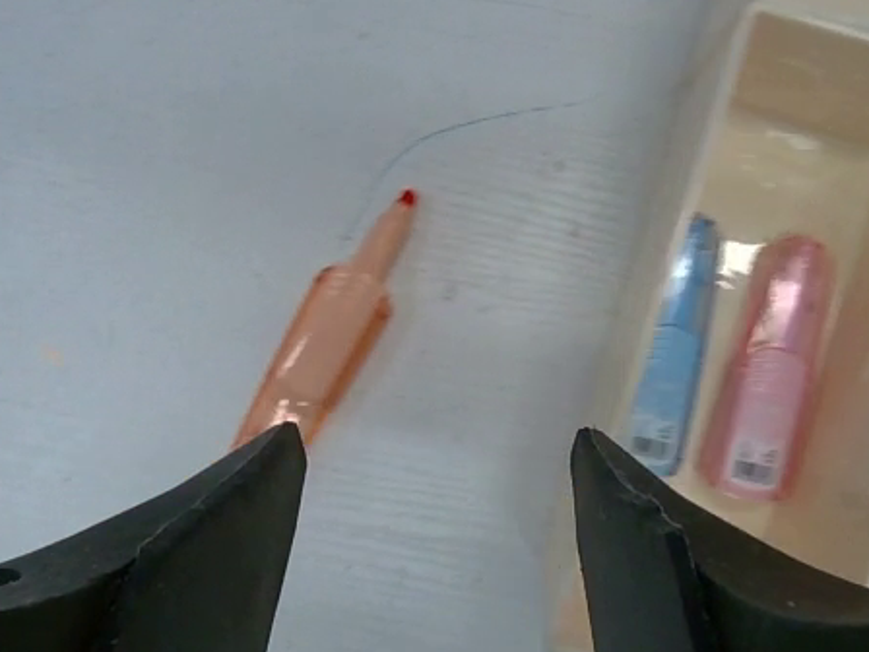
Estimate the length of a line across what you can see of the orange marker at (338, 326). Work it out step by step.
Physical size ≈ 2.7 cm
Edge pixels: (298, 306), (372, 344)
Apparent size = √((372 − 298)² + (344 − 306)²) = 83 px
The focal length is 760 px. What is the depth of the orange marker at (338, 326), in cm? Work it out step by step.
Depth = focal length × physical size / apparent size = 760 × 2.7 / 83 = 24.7 cm
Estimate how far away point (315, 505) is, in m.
0.265
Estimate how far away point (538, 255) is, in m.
0.257
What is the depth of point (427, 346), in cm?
26.0
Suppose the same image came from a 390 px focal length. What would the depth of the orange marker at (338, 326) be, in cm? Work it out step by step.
Depth = focal length × physical size / apparent size = 390 × 2.7 / 83 = 12.7 cm
